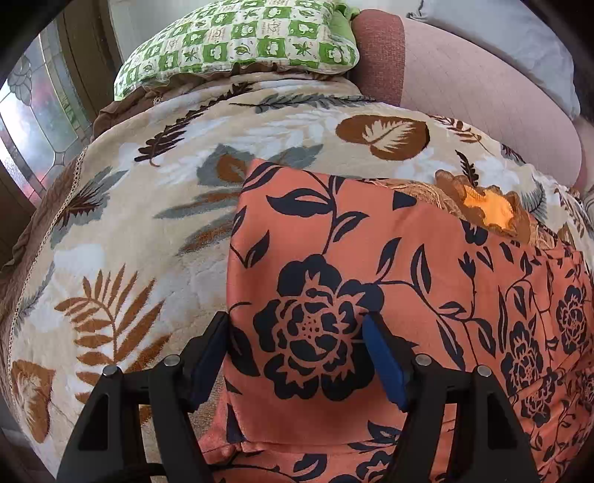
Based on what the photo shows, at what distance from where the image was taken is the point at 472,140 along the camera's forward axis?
261 mm

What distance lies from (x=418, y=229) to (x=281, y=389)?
122 mm

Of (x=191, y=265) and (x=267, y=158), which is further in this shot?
(x=267, y=158)

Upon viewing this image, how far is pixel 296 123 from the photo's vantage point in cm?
24.4

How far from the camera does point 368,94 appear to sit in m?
0.344

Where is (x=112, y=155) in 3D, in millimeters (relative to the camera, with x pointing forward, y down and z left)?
(237, -152, 278)

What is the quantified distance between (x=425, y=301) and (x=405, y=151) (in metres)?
0.196

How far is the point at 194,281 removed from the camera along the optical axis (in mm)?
146

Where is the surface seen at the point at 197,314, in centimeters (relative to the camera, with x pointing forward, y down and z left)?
(13.5, 3.8, 6.4)

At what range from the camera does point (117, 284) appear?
0.142m

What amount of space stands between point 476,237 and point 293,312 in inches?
5.79

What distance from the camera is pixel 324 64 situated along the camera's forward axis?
0.255m

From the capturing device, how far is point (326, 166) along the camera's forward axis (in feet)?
0.681

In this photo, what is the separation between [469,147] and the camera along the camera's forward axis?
0.249 meters

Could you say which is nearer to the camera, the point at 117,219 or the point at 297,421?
the point at 297,421

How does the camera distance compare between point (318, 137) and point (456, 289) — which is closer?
point (456, 289)

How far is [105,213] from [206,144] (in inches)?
5.61
